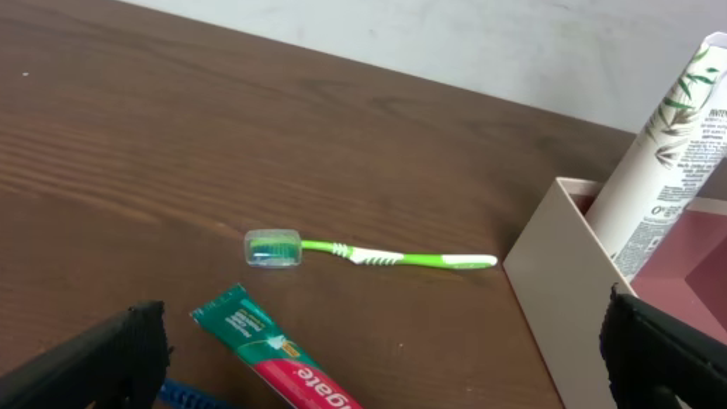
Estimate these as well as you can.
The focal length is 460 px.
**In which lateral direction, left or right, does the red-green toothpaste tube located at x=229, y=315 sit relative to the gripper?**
left

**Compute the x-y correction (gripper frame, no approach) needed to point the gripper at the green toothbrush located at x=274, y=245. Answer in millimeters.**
68 mm to the left and 114 mm down

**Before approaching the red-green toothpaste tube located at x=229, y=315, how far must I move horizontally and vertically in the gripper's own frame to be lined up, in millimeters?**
83 mm to the left and 120 mm down

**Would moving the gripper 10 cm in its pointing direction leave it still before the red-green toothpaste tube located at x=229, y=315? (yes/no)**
yes

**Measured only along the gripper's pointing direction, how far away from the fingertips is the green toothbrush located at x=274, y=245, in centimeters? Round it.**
18 cm

